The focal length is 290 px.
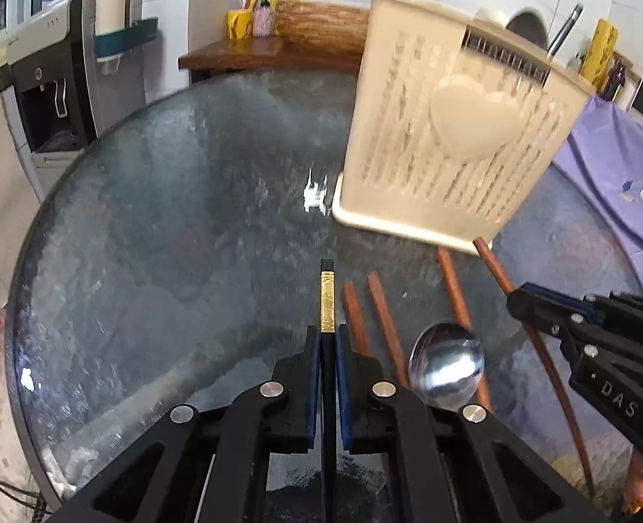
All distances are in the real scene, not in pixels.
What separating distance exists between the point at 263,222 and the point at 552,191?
16.35 inches

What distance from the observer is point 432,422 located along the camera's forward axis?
65mm

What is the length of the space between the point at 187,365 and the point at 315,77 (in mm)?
502

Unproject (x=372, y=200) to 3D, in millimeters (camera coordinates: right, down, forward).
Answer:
(34, -42, 194)

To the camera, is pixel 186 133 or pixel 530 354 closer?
pixel 530 354

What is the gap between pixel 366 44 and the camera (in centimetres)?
11.5

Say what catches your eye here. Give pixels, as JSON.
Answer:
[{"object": "round textured glass table", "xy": [149, 233]}, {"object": "gold band", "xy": [326, 302]}]

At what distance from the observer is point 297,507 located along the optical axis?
96mm

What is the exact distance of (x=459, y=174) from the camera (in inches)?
6.39

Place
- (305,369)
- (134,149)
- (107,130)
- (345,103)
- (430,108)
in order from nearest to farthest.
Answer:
(305,369)
(430,108)
(134,149)
(107,130)
(345,103)

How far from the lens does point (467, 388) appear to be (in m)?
0.128

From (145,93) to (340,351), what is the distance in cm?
95.5

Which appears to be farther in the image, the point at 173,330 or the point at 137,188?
the point at 137,188

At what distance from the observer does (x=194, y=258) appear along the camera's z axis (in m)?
0.174

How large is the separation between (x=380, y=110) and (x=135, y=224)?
7.30 inches

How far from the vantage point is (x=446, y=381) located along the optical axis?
4.91 inches

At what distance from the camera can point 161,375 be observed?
0.126 meters

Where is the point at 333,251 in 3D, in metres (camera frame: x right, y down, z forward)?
(0.008, -0.006, 0.192)
